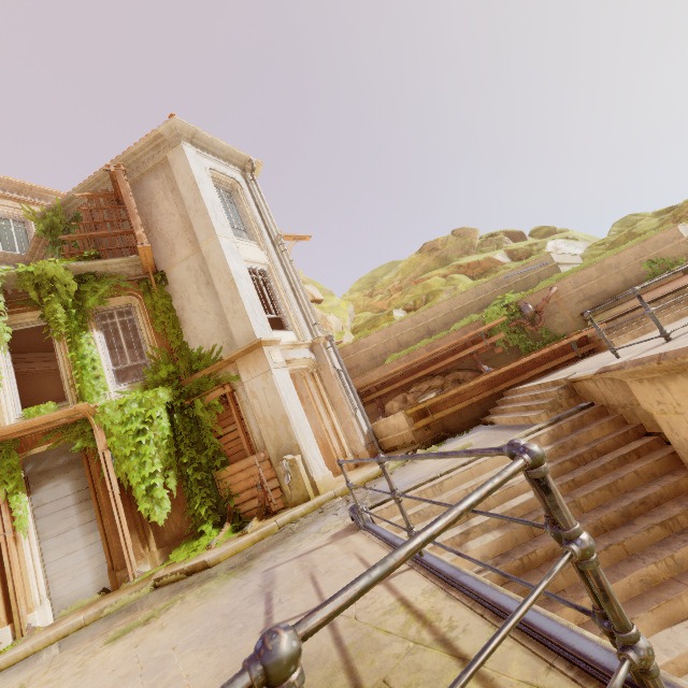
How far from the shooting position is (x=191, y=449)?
32.3ft

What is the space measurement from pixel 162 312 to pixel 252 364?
3981mm

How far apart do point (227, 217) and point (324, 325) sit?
7.55m

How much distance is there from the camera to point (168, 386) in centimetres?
1029

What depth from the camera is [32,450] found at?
888 centimetres

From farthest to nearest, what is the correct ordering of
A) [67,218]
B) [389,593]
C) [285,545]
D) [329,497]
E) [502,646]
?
[67,218] > [329,497] > [285,545] > [389,593] > [502,646]

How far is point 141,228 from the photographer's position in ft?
35.2

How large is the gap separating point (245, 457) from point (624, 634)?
9.78 metres

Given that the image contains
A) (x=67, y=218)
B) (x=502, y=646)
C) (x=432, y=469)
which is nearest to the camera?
(x=502, y=646)

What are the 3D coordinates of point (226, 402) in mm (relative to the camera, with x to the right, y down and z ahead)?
(-3534, 1759, 10328)

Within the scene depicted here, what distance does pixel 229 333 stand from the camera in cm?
1059

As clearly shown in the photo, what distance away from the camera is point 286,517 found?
7.80 meters

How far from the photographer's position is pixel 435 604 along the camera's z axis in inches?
97.6

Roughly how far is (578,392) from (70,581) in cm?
1235

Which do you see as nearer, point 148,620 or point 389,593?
point 389,593

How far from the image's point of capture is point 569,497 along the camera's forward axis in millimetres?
5043

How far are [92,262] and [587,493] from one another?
43.9 feet

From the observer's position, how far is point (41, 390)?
1571cm

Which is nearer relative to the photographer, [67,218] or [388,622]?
[388,622]

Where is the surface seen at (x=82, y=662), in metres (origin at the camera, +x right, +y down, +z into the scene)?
(-3.58, 4.36, 4.70)

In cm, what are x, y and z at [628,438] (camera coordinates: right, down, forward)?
(465, 154, 562)

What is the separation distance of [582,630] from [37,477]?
11682mm

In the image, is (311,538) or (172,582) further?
(172,582)
